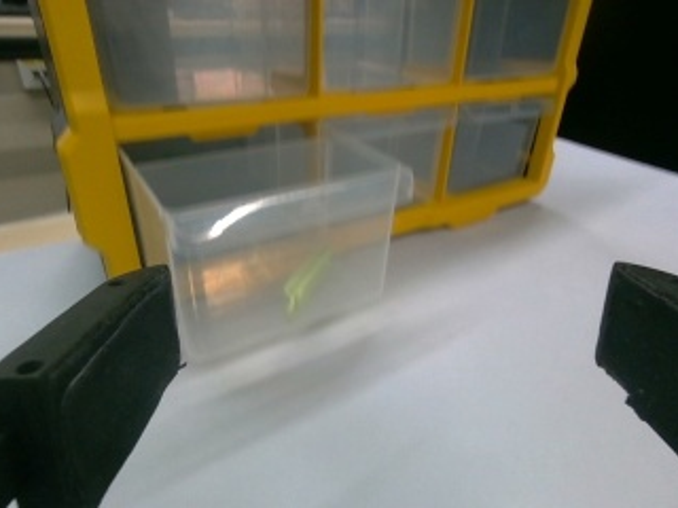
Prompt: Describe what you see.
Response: A yellow-framed cabinet of clear drawers stands on a table, with one drawer pulled out and a small green item showing in it, between two dark gripper fingers.

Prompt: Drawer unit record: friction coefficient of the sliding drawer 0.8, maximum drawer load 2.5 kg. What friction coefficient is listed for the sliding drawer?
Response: The listed friction coefficient is 0.8.

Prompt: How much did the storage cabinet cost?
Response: I can't tell its price from the picture.

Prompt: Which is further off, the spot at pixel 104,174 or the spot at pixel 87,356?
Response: The spot at pixel 104,174.

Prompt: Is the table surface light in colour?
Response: Yes, the table surface is light.

